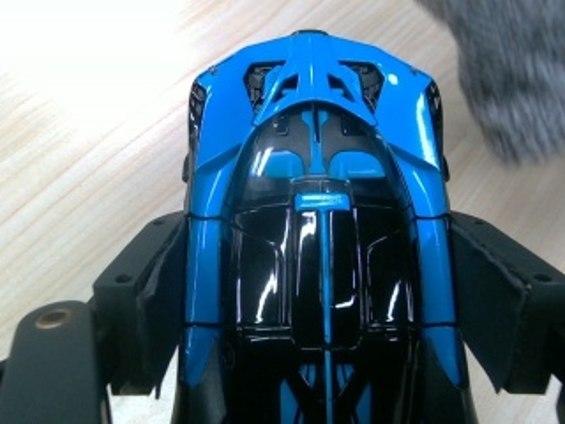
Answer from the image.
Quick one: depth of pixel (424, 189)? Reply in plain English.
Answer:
Pixel (424, 189) has a depth from the camera of 85 millimeters.
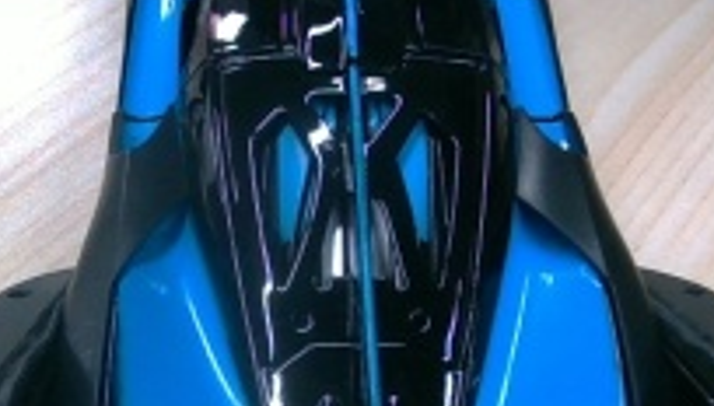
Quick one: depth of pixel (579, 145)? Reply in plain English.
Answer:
Pixel (579, 145) has a depth from the camera of 93 millimeters.
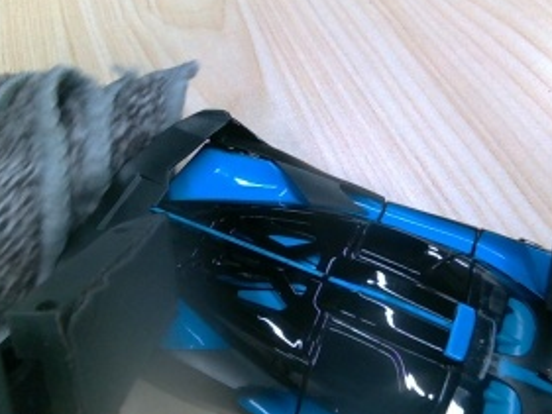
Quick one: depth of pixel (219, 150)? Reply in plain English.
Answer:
Pixel (219, 150) has a depth from the camera of 115 millimeters.
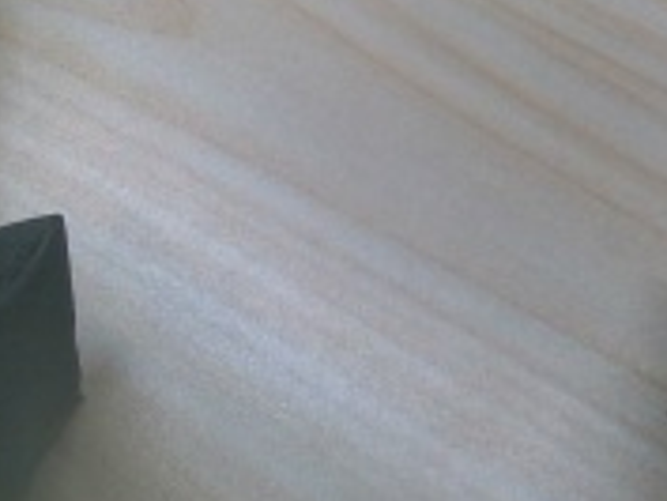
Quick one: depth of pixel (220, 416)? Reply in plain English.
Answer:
Pixel (220, 416) has a depth from the camera of 101 millimeters.
